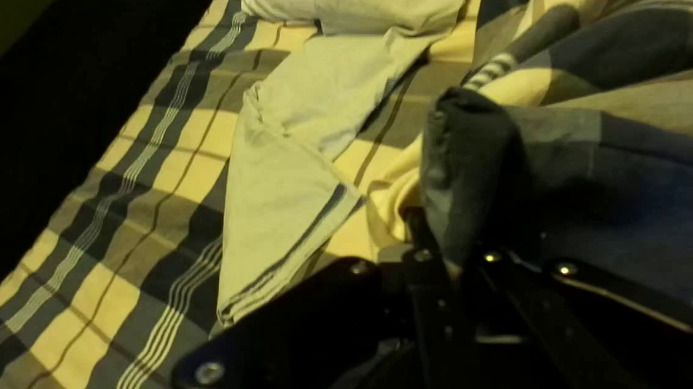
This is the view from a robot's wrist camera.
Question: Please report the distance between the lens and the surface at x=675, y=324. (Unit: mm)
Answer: Approx. 98 mm

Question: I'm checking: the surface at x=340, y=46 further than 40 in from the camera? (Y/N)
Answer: N

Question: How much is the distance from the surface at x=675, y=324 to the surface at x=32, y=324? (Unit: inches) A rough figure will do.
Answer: Approx. 37 in

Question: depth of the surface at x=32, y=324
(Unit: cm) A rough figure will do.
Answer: Approx. 78 cm

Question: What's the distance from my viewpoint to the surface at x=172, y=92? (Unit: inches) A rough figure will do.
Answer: Approx. 38 in

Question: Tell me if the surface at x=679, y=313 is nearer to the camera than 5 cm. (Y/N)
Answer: N

